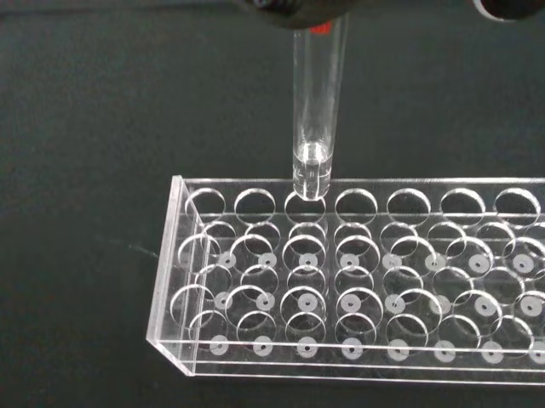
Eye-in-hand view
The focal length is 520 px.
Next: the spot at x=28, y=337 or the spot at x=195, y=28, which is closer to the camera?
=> Going with the spot at x=28, y=337.
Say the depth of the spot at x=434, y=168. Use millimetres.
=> It's 334 mm away.
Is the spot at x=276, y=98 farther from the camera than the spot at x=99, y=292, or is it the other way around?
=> I'd go with the spot at x=276, y=98.
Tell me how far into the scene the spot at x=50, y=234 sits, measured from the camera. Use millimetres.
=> Estimated at 329 mm.
